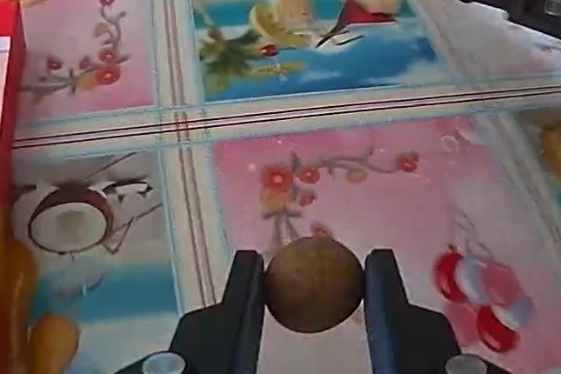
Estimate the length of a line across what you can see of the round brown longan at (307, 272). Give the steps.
Actual size ≈ 2.1 cm
Endpoints: (293, 241), (333, 327)
Size in pixels = √((333 - 293)² + (327 - 241)²) = 95 px
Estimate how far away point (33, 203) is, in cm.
18.5
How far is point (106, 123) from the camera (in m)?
0.215
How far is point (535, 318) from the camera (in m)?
0.184
